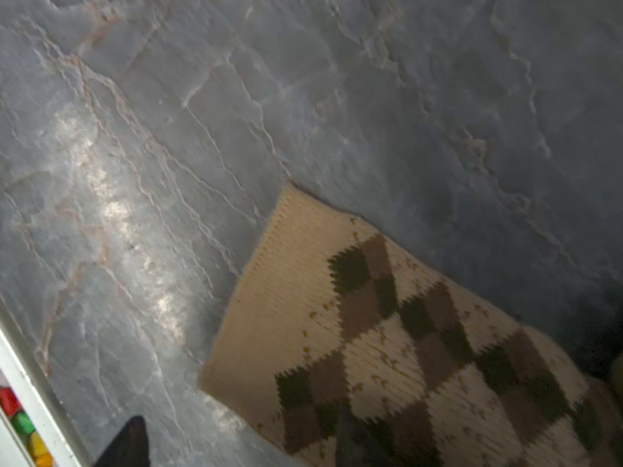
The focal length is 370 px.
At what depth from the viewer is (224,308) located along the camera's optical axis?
0.127 meters

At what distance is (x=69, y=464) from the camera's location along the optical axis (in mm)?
127

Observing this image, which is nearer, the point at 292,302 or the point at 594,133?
the point at 292,302

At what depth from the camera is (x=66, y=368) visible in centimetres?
12.1

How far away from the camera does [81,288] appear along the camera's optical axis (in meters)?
0.119

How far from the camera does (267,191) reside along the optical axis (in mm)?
125

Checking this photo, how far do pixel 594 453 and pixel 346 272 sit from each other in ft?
0.272

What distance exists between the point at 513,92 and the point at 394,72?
39 millimetres

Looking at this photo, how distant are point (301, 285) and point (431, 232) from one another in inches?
1.92

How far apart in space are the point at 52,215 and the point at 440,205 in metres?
0.135

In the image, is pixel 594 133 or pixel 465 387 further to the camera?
pixel 594 133

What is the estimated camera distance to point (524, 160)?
13.8 centimetres

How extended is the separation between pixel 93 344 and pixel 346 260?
0.310ft

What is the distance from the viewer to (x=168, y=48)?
4.53 inches

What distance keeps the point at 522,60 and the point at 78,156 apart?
0.150 meters

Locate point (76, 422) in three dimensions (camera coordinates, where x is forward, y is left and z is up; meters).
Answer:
(0.123, 0.088, -0.067)

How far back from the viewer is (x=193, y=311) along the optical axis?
0.126 meters

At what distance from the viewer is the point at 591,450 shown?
0.403 ft

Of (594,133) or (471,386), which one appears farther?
(594,133)

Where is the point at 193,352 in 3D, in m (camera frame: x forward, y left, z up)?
(0.128, 0.043, -0.041)

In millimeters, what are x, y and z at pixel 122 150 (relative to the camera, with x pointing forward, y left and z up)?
(116, 65, 27)
